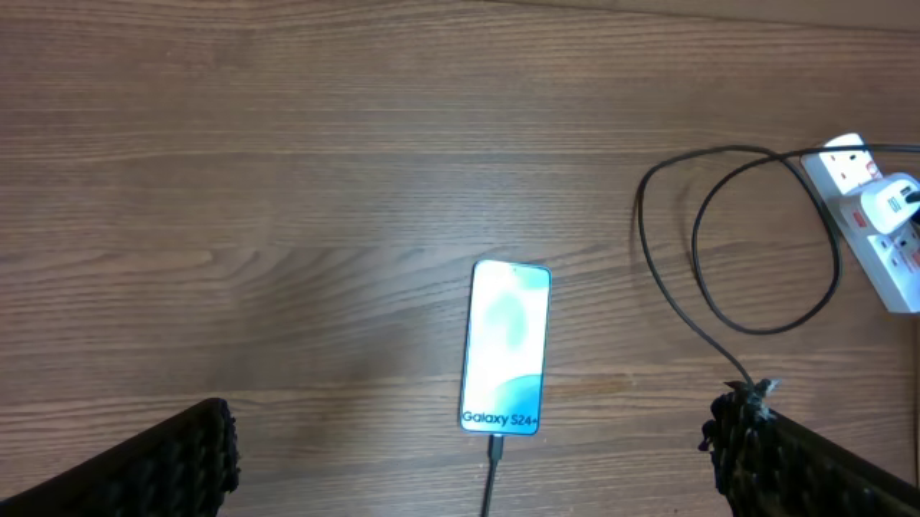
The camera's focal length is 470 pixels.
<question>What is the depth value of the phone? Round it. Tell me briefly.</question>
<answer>That's 18 inches.</answer>
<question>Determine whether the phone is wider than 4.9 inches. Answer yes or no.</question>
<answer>No</answer>
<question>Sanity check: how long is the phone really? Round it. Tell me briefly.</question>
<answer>Estimated 6 inches.</answer>
